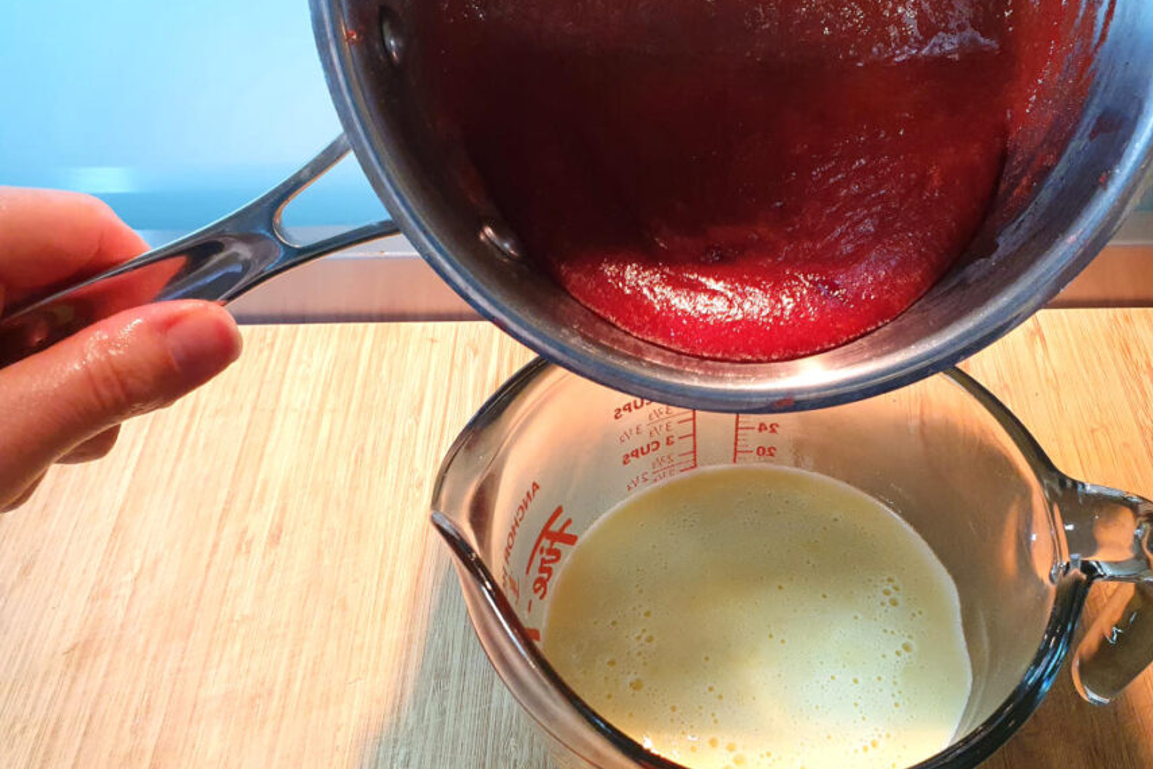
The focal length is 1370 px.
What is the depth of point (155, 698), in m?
0.437
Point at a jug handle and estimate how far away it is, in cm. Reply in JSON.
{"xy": [1145, 576], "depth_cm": 35.2}
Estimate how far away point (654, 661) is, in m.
0.417
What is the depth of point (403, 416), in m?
0.510
